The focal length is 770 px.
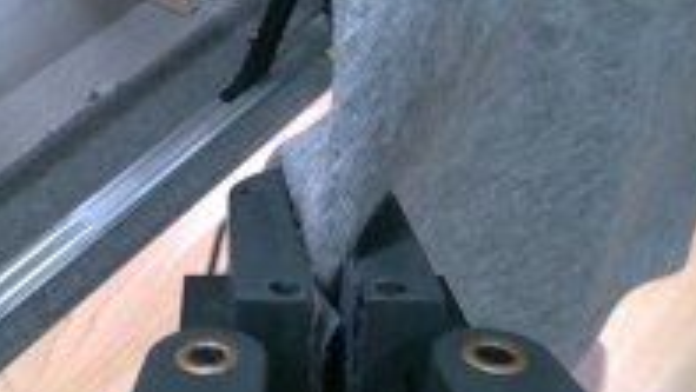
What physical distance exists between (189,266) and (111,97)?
1129 mm

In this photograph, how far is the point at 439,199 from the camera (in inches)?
5.66

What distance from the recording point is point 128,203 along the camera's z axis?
1365 millimetres

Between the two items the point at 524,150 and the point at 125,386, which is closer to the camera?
the point at 524,150

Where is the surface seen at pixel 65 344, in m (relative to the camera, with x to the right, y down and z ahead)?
(-0.188, 0.099, 0.490)

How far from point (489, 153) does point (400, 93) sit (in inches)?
2.27

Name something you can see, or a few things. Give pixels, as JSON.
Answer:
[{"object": "cloth", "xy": [538, 33]}]

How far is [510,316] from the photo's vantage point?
0.593ft

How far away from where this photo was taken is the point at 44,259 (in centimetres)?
128.2

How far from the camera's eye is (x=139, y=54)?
1650 mm

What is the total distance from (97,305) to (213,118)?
103.0cm

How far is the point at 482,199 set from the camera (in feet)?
0.50

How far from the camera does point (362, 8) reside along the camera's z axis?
86 mm

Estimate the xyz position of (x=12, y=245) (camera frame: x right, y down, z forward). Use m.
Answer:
(-0.602, 0.089, 1.303)

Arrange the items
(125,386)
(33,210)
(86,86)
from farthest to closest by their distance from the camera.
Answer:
1. (86,86)
2. (33,210)
3. (125,386)

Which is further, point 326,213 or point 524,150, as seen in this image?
point 524,150

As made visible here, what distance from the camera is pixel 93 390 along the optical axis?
1.530ft
